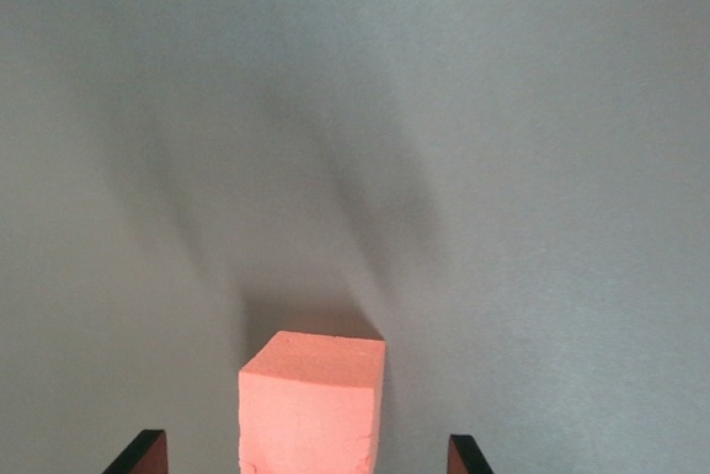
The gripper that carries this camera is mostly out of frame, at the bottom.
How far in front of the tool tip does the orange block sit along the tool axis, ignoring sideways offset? 38 millimetres
